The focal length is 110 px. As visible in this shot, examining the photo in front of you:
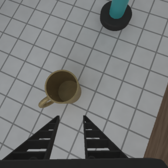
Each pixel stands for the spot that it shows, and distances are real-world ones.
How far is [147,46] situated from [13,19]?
0.418m

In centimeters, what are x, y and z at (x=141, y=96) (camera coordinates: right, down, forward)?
(15.2, 3.3, 29.6)

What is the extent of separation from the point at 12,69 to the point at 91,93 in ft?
0.795

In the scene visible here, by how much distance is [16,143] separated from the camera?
11.20 inches

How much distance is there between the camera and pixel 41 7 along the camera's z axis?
13.95 inches

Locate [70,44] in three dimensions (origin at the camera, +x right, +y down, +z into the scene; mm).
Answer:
(-40, -118, 329)

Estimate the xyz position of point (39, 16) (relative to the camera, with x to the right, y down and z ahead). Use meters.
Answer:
(-0.142, -0.217, 0.349)

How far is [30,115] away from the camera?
0.971ft

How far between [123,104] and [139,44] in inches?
7.01

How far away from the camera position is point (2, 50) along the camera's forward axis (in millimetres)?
332

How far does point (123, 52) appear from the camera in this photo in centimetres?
31.9

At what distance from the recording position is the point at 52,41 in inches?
13.08

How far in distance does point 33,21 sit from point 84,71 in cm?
23.1

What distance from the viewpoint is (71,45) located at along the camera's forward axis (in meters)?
0.328

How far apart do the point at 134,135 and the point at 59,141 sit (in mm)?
190

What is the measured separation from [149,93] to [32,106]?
0.318 metres

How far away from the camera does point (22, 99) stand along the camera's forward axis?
0.304 metres

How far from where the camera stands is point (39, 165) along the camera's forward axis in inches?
2.19
